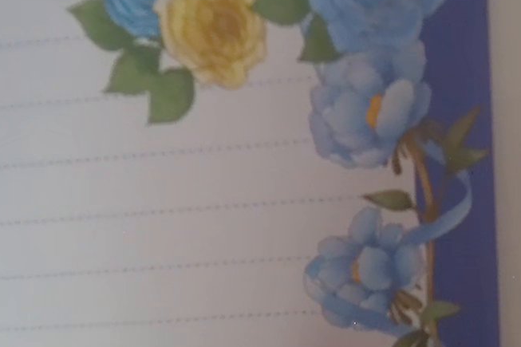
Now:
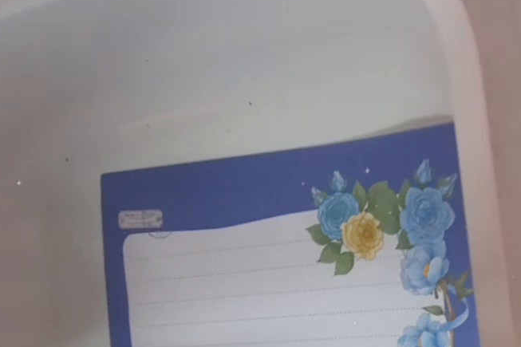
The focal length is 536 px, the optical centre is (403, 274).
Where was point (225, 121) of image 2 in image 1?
out of view
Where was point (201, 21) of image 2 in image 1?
out of view
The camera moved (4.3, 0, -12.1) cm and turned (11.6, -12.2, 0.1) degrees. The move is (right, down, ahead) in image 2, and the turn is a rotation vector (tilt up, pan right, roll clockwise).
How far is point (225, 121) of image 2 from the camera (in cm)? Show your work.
In image 1: out of view, so can't triangulate
Estimated depth ≈ 22.8 cm
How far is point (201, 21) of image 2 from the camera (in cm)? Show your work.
In image 1: out of view, so can't triangulate
Estimated depth ≈ 18.6 cm
